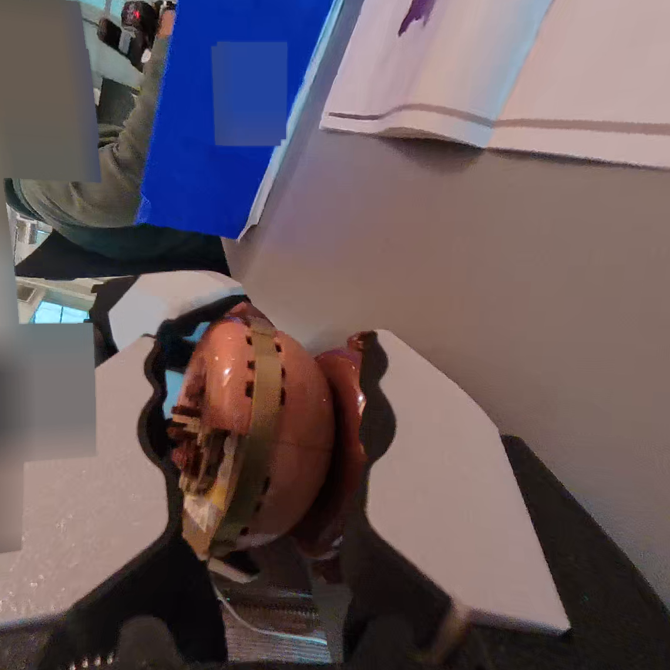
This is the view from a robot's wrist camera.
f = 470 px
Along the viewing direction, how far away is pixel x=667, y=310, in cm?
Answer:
10.6 cm.
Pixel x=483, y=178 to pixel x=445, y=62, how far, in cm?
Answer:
4.6 cm.
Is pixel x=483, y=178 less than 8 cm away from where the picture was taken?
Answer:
No.
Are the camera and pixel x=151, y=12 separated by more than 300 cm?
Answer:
No.
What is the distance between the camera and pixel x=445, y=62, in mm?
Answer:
182 mm.
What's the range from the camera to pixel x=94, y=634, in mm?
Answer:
56 mm.
